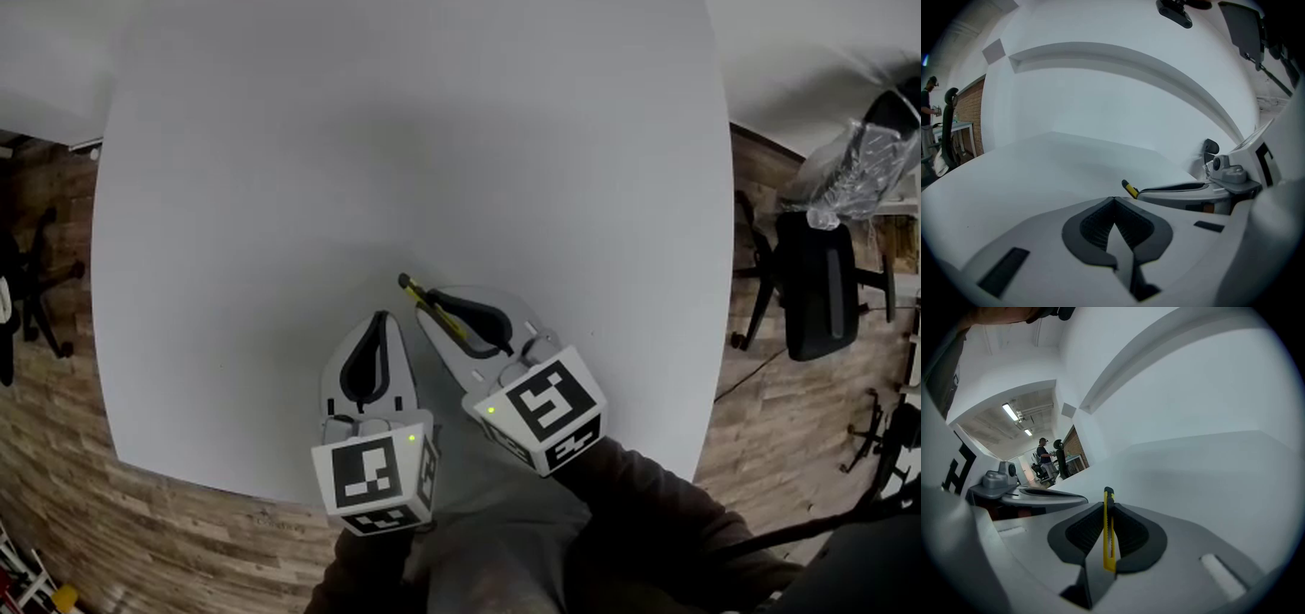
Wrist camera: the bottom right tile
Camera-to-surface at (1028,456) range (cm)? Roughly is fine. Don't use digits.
four hundred fifty-nine centimetres
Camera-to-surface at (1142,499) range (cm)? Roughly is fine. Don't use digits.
twenty-two centimetres
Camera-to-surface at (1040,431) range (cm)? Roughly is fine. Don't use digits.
four hundred seventy-six centimetres
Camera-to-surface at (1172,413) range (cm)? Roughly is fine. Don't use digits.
fifty-three centimetres
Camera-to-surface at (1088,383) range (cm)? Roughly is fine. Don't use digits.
eighty-two centimetres
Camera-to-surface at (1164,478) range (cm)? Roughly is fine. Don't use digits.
twenty-six centimetres
